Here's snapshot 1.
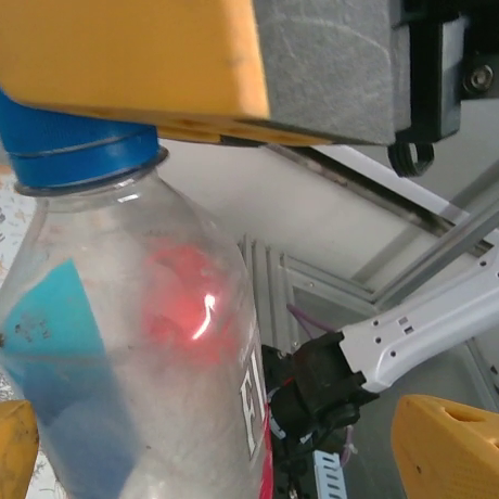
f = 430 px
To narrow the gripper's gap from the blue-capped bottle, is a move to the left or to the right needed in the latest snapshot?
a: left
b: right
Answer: a
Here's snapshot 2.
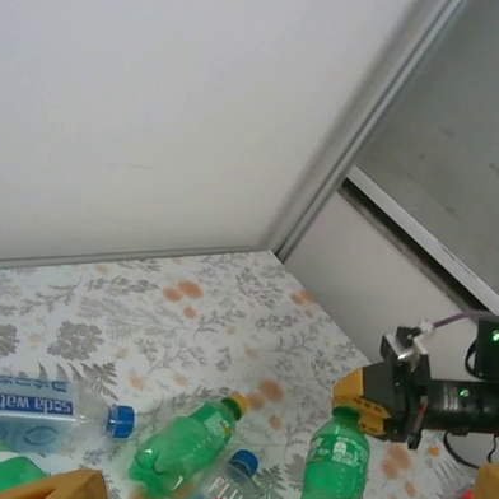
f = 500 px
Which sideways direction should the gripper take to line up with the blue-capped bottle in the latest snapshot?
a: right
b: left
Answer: b
